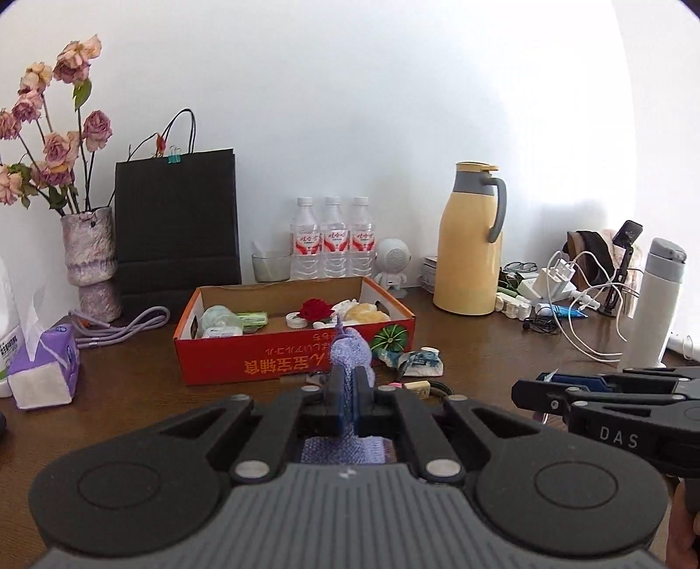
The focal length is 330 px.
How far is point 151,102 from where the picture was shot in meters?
0.533

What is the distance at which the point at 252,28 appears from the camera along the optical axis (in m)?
0.538

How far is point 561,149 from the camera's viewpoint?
86.0 cm

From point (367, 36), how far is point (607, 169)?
107.8cm

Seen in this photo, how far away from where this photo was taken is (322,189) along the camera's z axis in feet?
2.325

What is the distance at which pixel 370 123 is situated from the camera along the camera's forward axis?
69.0 cm

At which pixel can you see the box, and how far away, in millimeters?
(263, 363), 408 millimeters

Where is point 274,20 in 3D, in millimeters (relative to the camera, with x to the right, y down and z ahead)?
(-170, -630, 544)

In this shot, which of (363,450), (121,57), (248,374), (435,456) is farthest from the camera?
(121,57)

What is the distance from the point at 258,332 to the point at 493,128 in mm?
807

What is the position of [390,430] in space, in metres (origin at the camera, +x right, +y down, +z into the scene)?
(0.013, 0.042, 0.095)

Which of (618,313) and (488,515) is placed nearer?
(488,515)

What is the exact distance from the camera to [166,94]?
0.538m

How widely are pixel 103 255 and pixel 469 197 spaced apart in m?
0.745

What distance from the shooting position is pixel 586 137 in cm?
87.9

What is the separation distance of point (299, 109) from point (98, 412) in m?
0.681

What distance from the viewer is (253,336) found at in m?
0.391

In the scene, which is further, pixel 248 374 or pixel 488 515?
pixel 248 374
